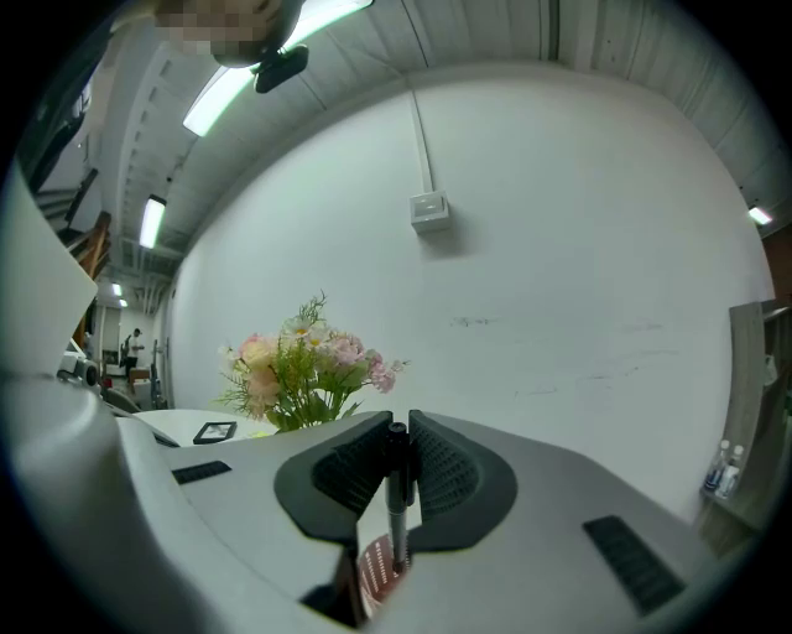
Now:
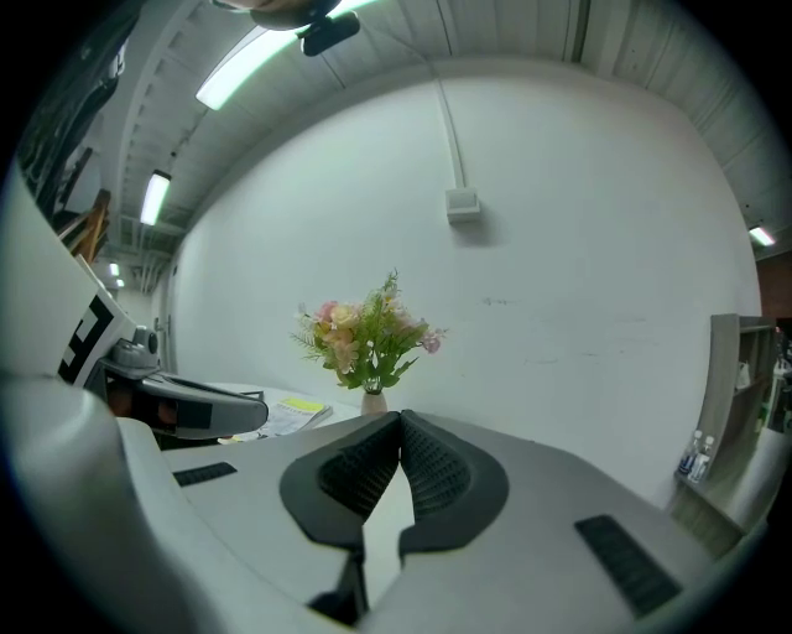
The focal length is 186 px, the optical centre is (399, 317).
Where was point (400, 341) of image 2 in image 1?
[340, 379]
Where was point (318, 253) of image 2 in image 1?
[290, 276]
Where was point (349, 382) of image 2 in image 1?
[285, 423]
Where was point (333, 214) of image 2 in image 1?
[304, 235]
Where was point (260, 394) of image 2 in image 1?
[232, 425]
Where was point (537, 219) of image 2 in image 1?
[519, 220]
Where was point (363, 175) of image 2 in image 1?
[333, 192]
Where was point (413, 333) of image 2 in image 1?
[354, 371]
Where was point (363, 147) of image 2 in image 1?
[336, 165]
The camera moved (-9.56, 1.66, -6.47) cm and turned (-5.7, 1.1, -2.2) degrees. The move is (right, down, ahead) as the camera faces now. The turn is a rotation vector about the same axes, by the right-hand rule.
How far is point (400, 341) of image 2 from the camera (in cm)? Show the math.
Same point in image 1: (340, 379)
Lens distortion: small
Without the rotation = (340, 379) rotated by (5.7, -1.1, 2.2) degrees = (336, 357)
Parallax in x = 336 - 400 = -64 px
Pixels from centre = 336 - 399 = -63 px
Depth = (focal length * move right - pixels from centre * move ahead) / parallax = (186 * (-9.56) - (-63) * (-6.47)) / (-64) = (-1778.16 - 407.61) / (-64) = -2185.77 / (-64) = 34.2 cm
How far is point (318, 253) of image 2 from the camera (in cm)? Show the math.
Same point in image 1: (290, 276)
Lens distortion: too large to triangulate
Depth by eye ≈ 64.5 cm
